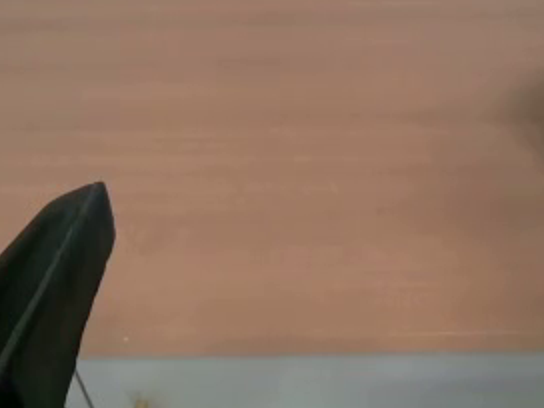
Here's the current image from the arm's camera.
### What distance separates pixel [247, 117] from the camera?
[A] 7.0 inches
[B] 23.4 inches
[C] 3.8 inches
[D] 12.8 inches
B

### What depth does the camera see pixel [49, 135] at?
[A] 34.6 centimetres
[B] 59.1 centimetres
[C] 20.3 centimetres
B

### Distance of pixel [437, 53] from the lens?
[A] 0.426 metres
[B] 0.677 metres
B

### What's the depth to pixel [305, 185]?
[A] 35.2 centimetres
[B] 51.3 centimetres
B

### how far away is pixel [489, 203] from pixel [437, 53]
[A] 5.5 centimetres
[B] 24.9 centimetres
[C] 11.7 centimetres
B

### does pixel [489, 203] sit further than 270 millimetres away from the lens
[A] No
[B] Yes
B

